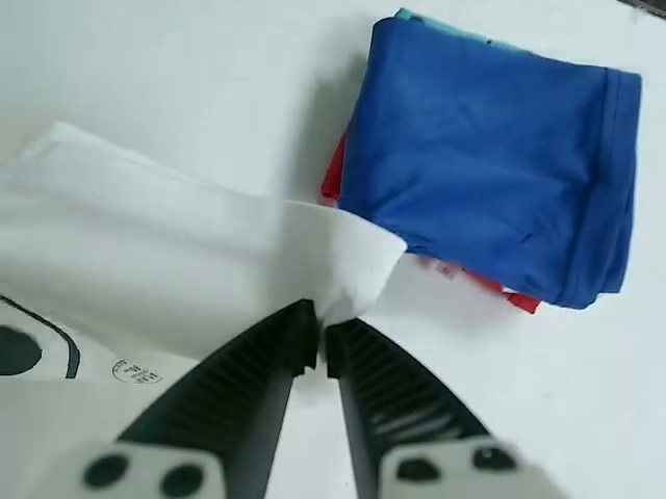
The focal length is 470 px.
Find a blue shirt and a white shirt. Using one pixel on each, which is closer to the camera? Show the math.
Blue shirt: at (489, 156), depth ~ 26.6 cm
White shirt: at (168, 270), depth ~ 16.9 cm
Compare the depths: 16.9 < 26.6
Closer to the camera: white shirt
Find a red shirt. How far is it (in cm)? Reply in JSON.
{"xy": [331, 179], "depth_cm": 28.8}
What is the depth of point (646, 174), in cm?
36.5
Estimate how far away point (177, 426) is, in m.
0.09
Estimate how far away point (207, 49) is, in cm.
30.5
